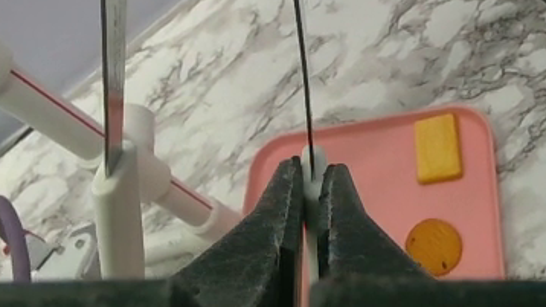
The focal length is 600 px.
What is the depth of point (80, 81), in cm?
74.6
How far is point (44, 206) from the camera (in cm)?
65.4
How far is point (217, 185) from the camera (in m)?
0.569
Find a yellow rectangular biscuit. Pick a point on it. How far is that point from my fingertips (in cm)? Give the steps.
Where the fingertips would meet: pixel (321, 179), depth ≈ 14.9 cm
Yellow rectangular biscuit: pixel (436, 135), depth ≈ 48.7 cm
Ahead = object depth - fingertip depth = 48.7 - 14.9 = 33.8 cm
Right of the fingertips ≈ 8.1 cm
Down from the fingertips ≈ 0.9 cm
Distance = √(ahead² + right² + down²) = √(33.8² + 8.1² + 0.9²) = 34.8 cm
